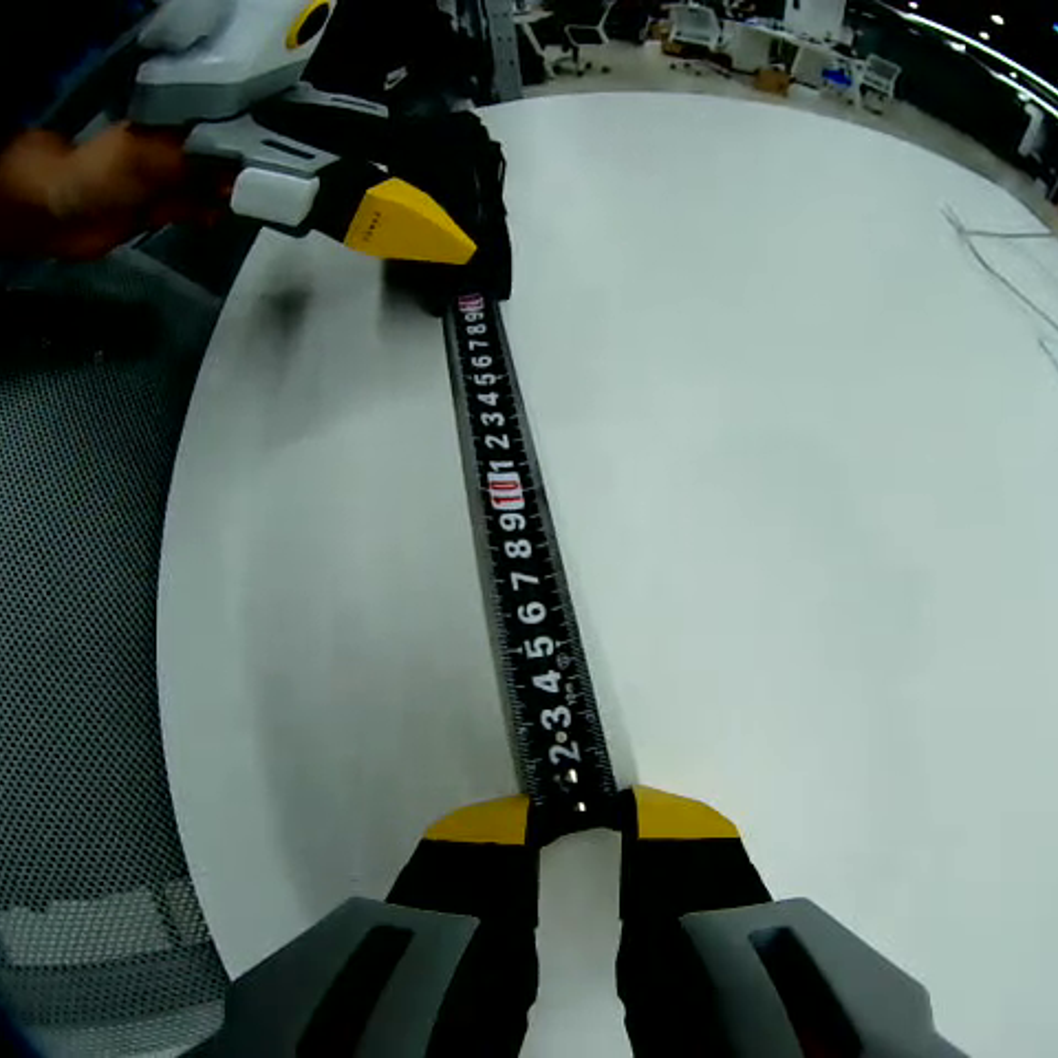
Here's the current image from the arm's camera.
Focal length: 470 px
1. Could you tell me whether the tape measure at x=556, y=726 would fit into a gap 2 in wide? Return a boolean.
True
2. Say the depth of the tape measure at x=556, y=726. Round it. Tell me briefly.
I'd say 4 in.
